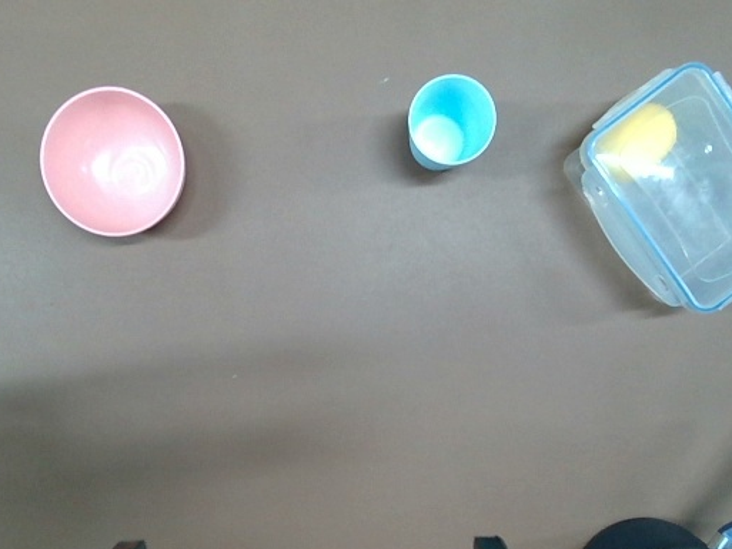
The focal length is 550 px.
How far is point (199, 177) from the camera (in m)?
0.558
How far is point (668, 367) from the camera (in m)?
0.581
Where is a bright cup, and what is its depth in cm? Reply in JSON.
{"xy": [453, 110], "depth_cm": 53.4}
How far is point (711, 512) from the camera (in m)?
0.603
